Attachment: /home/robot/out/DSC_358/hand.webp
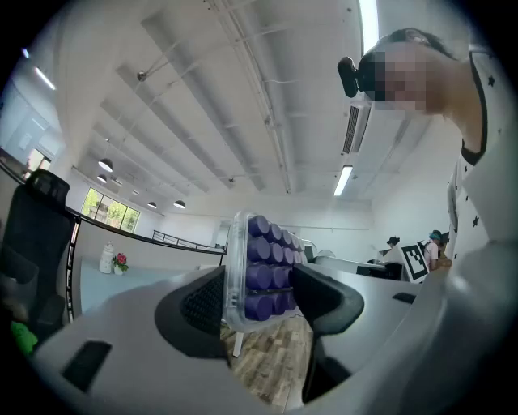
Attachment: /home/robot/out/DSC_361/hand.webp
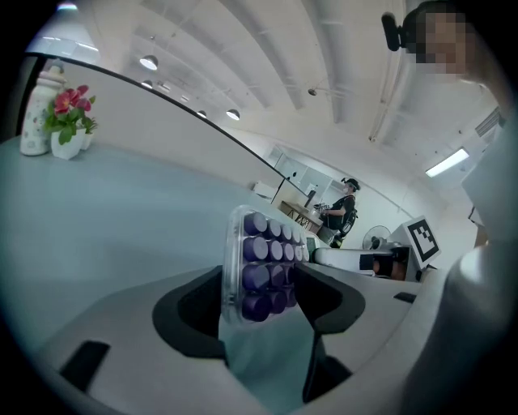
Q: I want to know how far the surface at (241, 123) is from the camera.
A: The estimated depth of the surface at (241, 123) from the camera is 16.1 feet.
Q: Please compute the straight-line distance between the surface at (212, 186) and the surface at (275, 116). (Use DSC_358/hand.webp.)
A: The vector from the surface at (212, 186) to the surface at (275, 116) has a length of 14.5 feet.
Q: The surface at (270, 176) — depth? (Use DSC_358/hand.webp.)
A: The surface at (270, 176) is at a depth of 13.4 feet.
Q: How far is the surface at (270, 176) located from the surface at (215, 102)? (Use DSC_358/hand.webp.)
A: Straight-line distance, the surface at (270, 176) to the surface at (215, 102): 8.9 feet.
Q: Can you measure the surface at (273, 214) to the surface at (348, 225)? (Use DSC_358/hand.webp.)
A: As the crow flies, the surface at (273, 214) to the surface at (348, 225) is 8.4 feet.
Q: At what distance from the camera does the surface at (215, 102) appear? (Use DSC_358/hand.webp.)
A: In camera coordinates, the surface at (215, 102) has a depth of 6.4 feet.
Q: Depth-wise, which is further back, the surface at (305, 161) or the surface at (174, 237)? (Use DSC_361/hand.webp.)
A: Depth comparison of the surface at (305, 161) and the surface at (174, 237): the farther is the surface at (305, 161).
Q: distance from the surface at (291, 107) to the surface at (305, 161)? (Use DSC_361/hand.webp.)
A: Going straight from the surface at (291, 107) to the surface at (305, 161) covers 7.5 feet.
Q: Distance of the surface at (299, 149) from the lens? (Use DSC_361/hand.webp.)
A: The distance from the camera to the surface at (299, 149) is 11.8 feet.
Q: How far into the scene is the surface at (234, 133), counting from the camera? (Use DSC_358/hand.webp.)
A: In camera coordinates, the surface at (234, 133) has a depth of 8.8 feet.
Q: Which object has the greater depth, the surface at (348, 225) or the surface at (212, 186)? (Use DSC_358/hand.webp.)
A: When the surface at (348, 225) and the surface at (212, 186) are compared by camera distance, the farther is the surface at (212, 186).
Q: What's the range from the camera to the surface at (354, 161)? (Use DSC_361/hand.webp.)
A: The distance between the camera and the surface at (354, 161) comes out to 9.1 feet.
